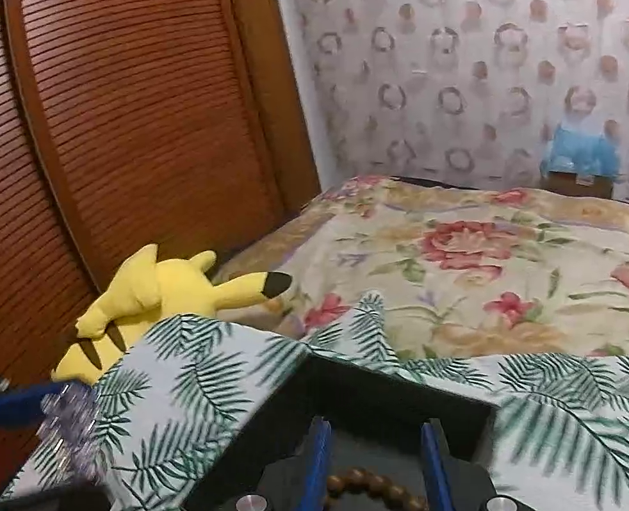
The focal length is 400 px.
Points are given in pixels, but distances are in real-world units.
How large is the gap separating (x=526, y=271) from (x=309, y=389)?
76.3cm

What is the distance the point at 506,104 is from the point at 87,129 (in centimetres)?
171.4

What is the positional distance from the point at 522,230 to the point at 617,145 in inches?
39.67

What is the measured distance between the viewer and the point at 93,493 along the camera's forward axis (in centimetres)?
9.4

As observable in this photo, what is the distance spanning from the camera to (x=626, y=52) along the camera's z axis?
1169 mm

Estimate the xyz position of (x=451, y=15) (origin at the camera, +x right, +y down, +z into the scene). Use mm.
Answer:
(587, -1202, 1575)

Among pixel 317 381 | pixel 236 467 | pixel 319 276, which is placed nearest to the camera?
pixel 236 467

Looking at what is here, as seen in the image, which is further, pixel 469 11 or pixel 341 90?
pixel 341 90

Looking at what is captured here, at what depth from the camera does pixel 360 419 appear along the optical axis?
23.3 centimetres

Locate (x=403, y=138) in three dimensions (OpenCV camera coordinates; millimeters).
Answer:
(457, -649, 2053)

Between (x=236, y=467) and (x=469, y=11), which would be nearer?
(x=236, y=467)

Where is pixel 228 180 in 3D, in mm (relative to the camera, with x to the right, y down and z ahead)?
(-279, -246, 1245)

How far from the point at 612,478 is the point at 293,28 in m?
2.430

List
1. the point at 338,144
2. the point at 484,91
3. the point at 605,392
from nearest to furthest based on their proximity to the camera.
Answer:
the point at 605,392 → the point at 484,91 → the point at 338,144

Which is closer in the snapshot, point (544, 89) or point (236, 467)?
point (236, 467)

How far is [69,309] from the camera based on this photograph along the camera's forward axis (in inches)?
34.20

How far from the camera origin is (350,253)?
1099 millimetres

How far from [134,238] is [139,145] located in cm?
25.0

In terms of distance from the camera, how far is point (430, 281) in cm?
88.1

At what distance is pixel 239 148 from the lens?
50.06 inches

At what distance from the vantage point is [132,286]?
686mm

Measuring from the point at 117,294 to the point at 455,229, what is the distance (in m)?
0.886

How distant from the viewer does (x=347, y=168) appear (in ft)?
7.735
